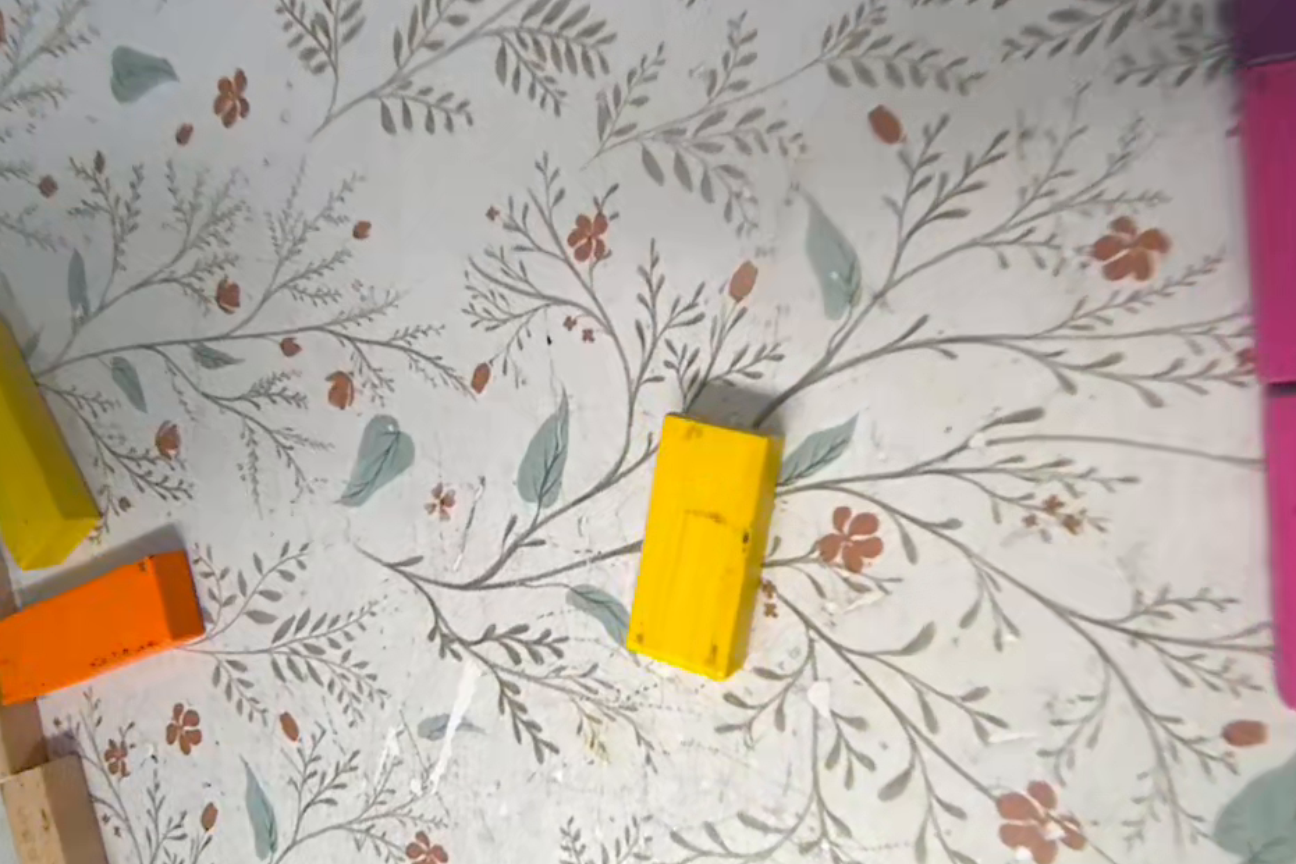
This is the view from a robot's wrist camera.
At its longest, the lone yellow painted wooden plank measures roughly six centimetres.
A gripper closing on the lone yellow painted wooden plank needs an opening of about three centimetres.
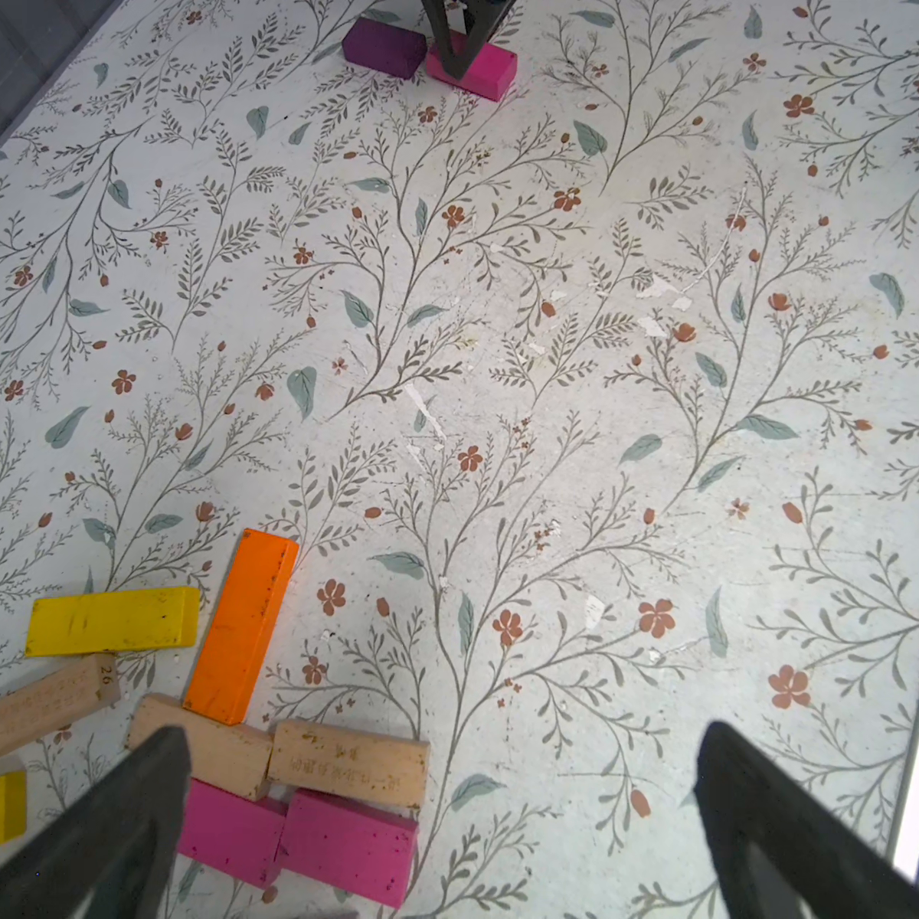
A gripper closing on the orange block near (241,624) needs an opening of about three centimetres.
